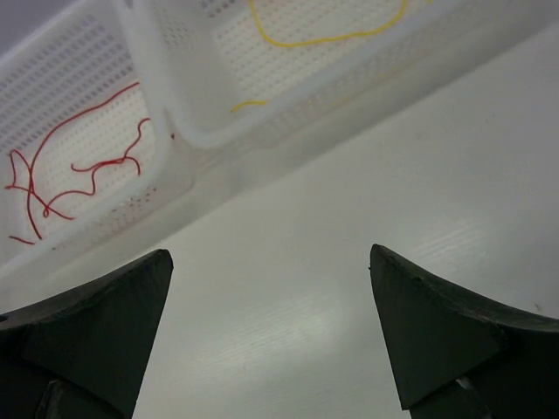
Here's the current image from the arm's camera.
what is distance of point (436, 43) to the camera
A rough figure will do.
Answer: Close to 0.29 meters.
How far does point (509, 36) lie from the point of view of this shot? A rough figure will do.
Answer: Point (509, 36) sits about 0.31 meters away.
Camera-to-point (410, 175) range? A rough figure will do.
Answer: It's roughly 0.31 meters from the lens.
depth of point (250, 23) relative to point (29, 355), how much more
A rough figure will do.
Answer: Around 0.35 meters, I think.
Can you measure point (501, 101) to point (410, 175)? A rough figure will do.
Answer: Approximately 0.10 meters.
